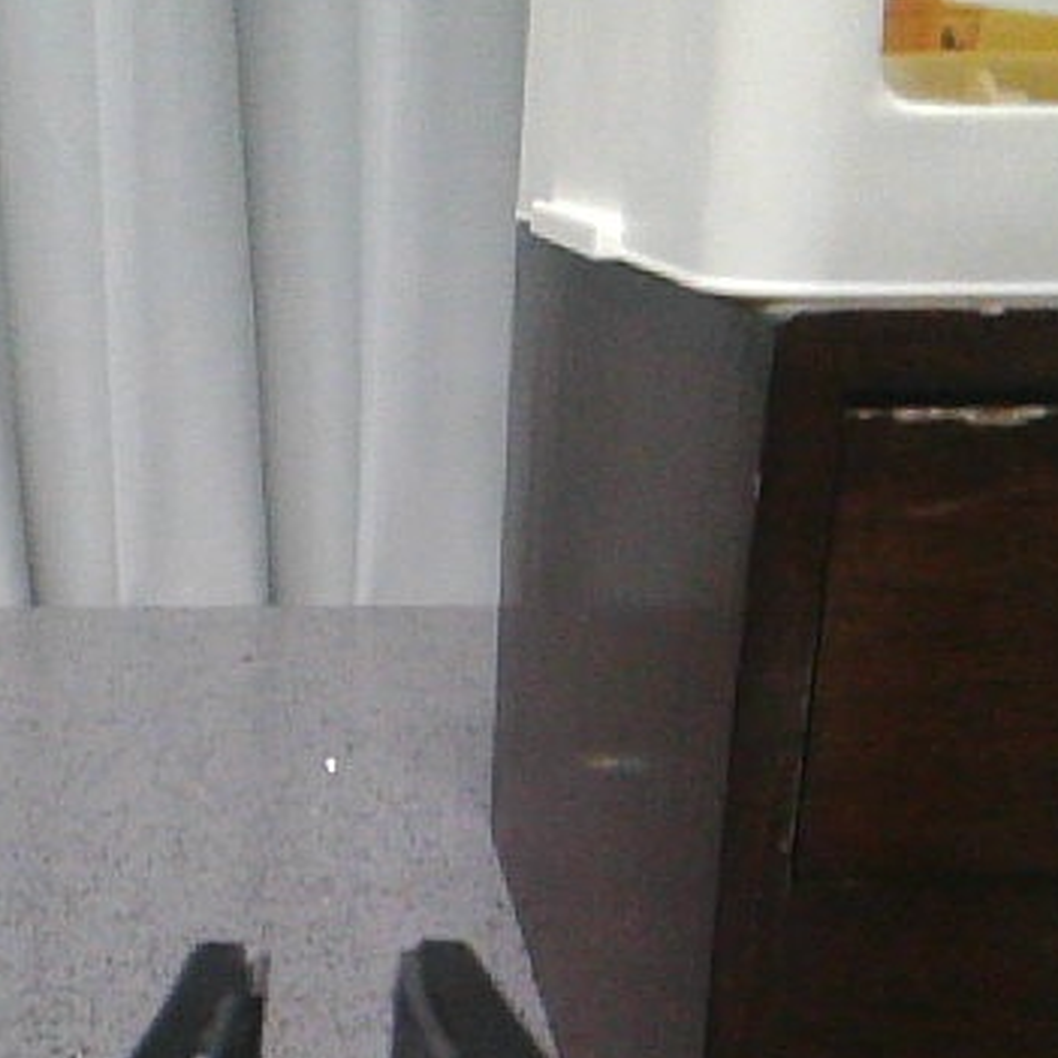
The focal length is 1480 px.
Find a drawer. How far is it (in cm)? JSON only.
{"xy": [1002, 721], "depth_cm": 24.4}
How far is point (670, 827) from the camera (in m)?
0.284
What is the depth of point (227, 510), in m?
0.745
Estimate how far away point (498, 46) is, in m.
0.674
